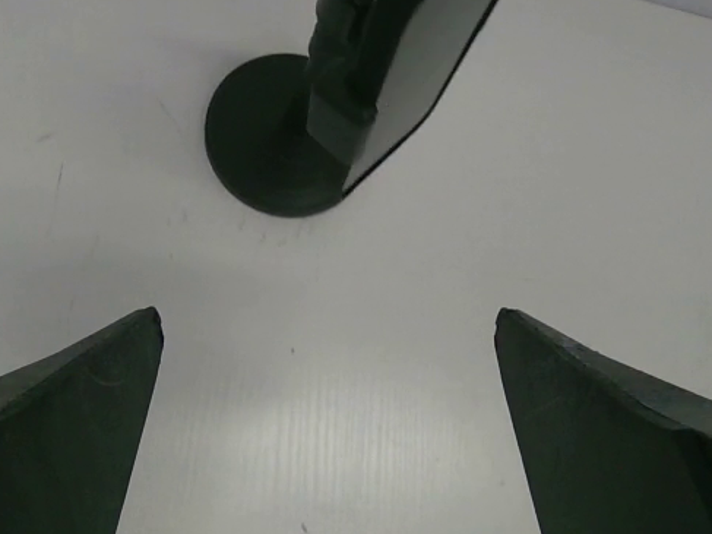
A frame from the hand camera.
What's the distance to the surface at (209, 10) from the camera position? about 15.3 inches
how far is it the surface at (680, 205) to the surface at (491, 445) about 9.8 inches
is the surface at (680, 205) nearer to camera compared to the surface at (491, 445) no
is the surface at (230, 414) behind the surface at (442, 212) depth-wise no
